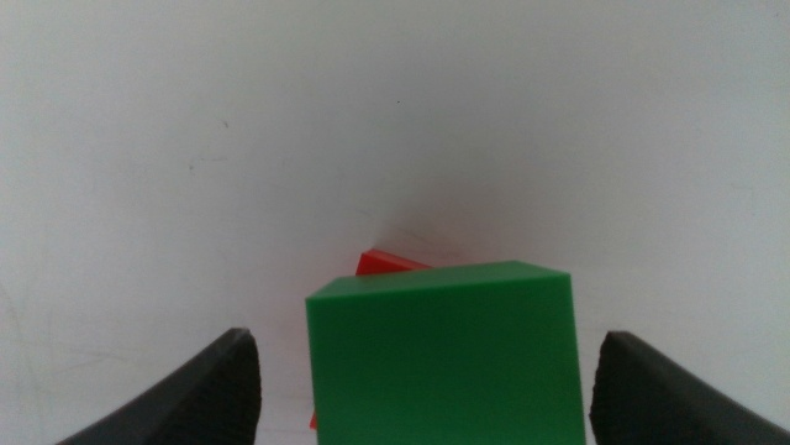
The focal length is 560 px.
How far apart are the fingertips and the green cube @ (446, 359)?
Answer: Approx. 0.010 m.
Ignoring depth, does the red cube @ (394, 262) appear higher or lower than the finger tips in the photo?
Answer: Higher.
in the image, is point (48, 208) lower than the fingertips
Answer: No.
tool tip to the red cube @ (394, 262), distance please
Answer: Approx. 0.082 m.
